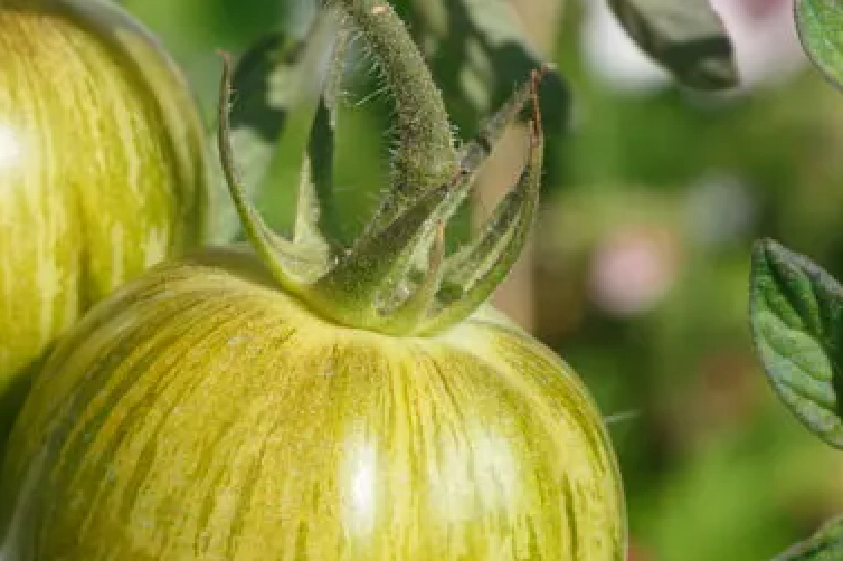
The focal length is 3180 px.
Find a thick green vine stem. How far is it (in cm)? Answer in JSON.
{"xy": [372, 21], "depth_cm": 24.1}
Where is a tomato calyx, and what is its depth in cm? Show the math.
Position in the image: (399, 233)
Opposite edges: (253, 251), (535, 213)
Apparent size = √((535 - 253)² + (251 - 213)²) = 285 px
Real size ≈ 2.2 cm
Depth = focal length · real size / apparent size = 3180 · 2.2 / 285 = 24.5 cm
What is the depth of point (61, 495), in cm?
25.1
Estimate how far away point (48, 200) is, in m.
0.267
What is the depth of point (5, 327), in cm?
26.8
